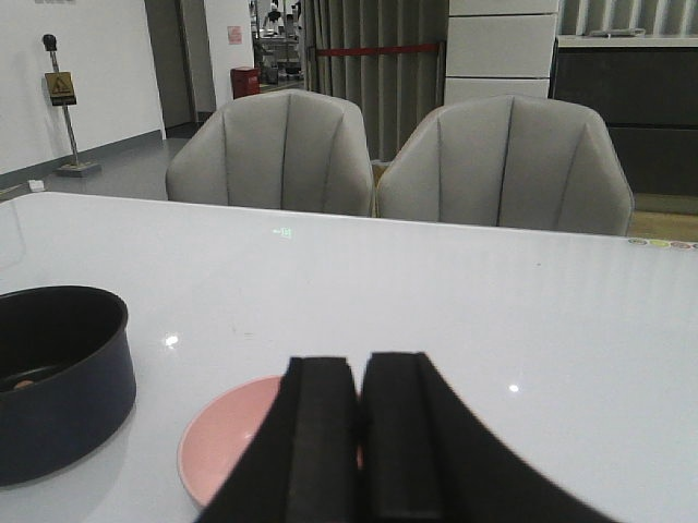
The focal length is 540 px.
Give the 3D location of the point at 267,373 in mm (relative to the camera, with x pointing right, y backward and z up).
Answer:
(-76, -525, -121)

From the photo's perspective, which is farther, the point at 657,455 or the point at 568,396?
the point at 568,396

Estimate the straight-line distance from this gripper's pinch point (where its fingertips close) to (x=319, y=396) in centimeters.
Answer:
2.4

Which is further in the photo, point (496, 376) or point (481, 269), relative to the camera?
point (481, 269)

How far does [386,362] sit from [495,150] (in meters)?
1.094

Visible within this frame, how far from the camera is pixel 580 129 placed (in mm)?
1047

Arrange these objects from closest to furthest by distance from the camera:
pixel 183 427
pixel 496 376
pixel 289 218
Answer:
pixel 183 427
pixel 496 376
pixel 289 218

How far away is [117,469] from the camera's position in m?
0.415

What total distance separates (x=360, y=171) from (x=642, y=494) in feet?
2.721

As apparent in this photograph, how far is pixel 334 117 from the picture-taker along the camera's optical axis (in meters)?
1.203

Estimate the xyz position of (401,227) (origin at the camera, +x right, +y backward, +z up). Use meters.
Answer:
(0.093, -0.888, 0.036)

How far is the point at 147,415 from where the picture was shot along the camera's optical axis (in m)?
0.472

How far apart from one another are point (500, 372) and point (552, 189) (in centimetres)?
65.4

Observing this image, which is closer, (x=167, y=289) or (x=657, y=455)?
(x=657, y=455)

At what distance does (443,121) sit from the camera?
3.753 ft

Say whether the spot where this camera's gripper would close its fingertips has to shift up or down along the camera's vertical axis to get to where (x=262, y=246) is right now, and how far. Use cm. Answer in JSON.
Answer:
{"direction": "up", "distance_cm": 3.5}

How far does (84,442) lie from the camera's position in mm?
420

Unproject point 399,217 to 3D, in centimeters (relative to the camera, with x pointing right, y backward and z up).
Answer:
(11.2, -111.5, 6.6)

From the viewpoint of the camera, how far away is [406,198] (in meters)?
1.114

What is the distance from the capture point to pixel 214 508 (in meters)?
0.070

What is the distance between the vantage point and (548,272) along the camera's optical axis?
0.713m

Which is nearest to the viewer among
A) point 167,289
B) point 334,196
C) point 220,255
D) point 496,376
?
point 496,376

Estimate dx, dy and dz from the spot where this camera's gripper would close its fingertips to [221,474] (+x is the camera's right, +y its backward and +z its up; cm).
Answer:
(-8.9, -26.0, -12.5)

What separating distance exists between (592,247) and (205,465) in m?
0.633

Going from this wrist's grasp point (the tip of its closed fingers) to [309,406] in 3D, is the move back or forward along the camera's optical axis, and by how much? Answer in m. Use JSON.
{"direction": "back", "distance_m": 0.024}

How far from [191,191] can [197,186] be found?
1.8cm

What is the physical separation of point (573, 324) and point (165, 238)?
0.616m
